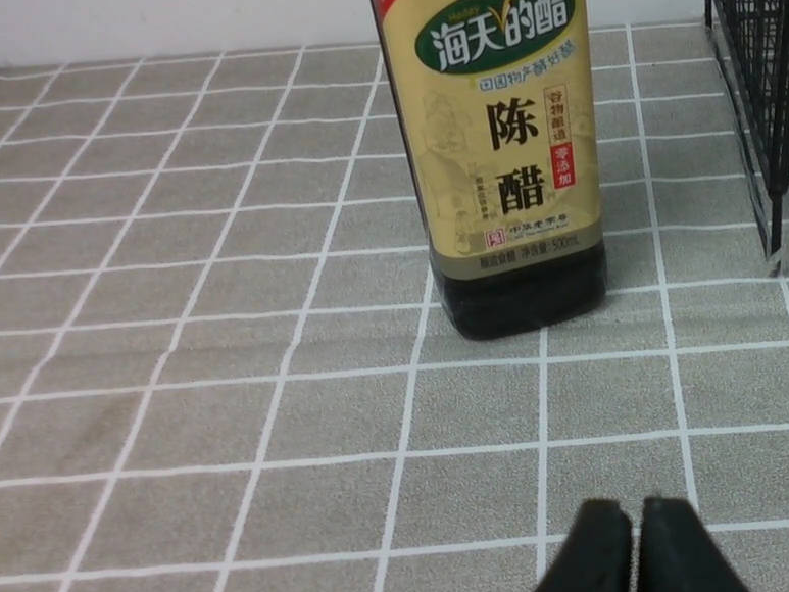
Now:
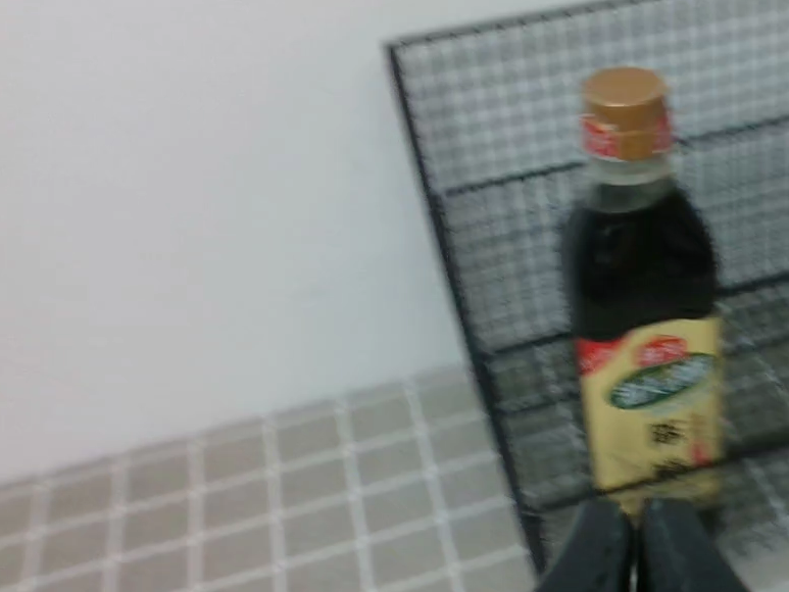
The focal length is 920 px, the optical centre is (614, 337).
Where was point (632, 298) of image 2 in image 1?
out of view
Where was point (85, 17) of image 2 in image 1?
out of view
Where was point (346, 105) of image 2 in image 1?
out of view
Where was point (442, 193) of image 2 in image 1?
out of view
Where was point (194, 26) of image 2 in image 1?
out of view
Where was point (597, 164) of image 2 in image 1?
out of view
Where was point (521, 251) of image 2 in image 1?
out of view
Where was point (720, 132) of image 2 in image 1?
out of view
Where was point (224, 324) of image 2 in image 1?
out of view
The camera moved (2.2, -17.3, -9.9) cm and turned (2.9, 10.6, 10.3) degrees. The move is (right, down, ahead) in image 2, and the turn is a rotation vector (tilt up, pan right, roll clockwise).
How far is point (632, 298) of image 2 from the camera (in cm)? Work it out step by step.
Same point in image 1: out of view, so can't triangulate
Depth ≈ 34.6 cm
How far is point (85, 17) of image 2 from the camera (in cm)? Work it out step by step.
Same point in image 1: out of view, so can't triangulate
Depth ≈ 44.1 cm
